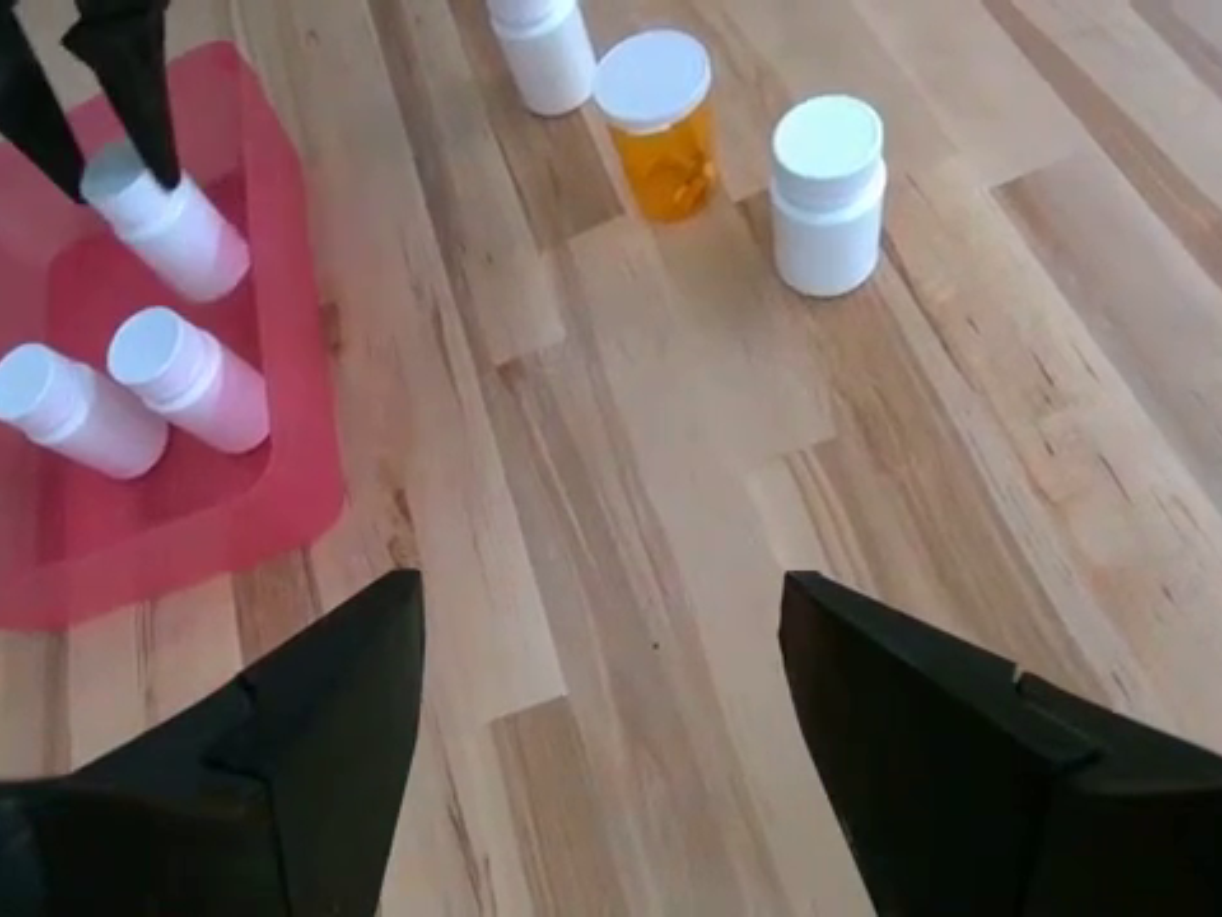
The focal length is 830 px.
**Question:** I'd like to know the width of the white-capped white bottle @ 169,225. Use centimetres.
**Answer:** I'd say 3.9 cm.

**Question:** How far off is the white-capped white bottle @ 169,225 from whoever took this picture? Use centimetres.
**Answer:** Looks like 35.0 cm.

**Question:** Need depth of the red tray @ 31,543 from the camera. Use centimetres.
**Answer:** Approximately 40.3 cm.

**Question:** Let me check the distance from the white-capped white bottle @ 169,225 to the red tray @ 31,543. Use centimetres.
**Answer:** My estimate is 17.7 cm.

